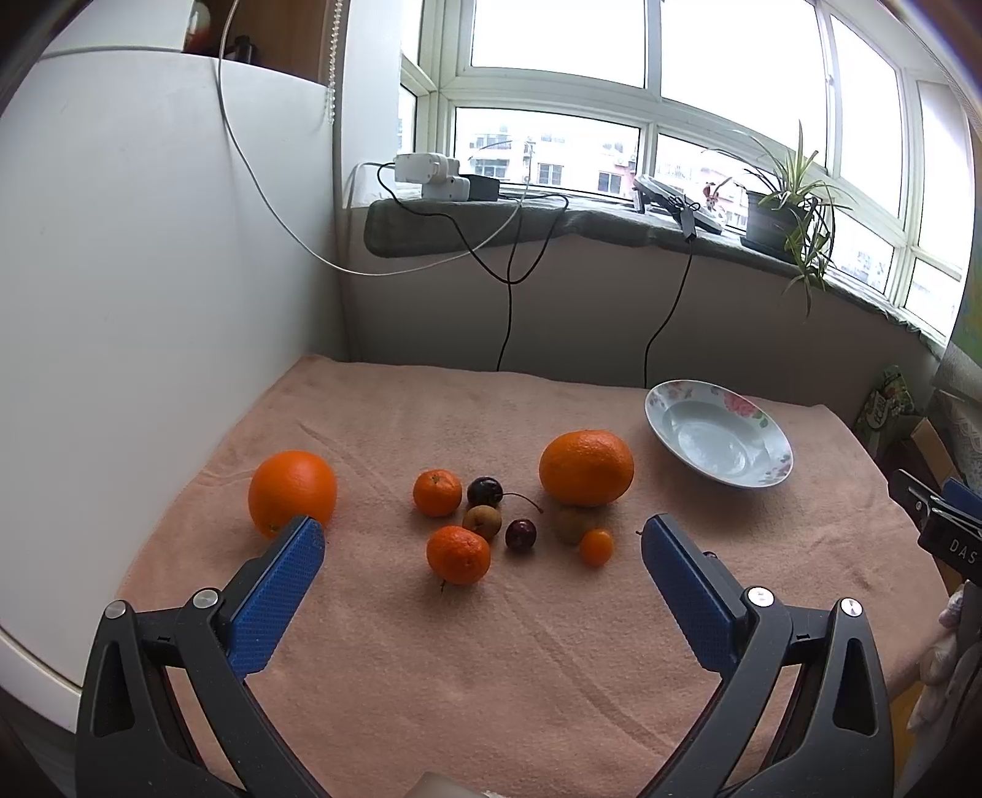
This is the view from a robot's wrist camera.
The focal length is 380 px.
> Suppose the image is cut down the middle and the two halves trade places. Would the floral plate at <707, 425> then sit in the right-hand half?
no
> Which side of the image has the floral plate at <707, 425> in it, right or left?
right
